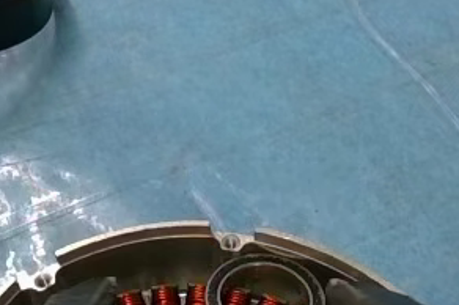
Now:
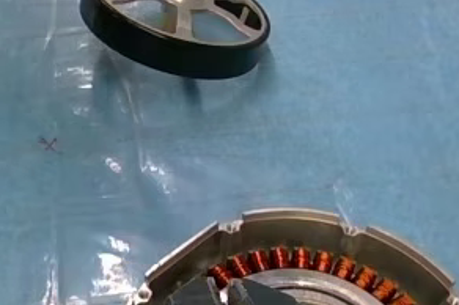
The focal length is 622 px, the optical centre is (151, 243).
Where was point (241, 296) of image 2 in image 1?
on the gripper
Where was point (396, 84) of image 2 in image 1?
[238, 3]
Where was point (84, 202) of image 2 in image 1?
out of view
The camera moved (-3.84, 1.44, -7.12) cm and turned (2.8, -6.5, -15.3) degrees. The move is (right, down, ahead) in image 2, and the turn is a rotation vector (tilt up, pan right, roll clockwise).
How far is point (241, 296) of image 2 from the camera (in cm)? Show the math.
Match in image 1: it moves with the camera, so can't triangulate
Depth ≈ 8.7 cm
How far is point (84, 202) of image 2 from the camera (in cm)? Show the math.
Match in image 1: out of view, so can't triangulate
Depth ≈ 23.0 cm
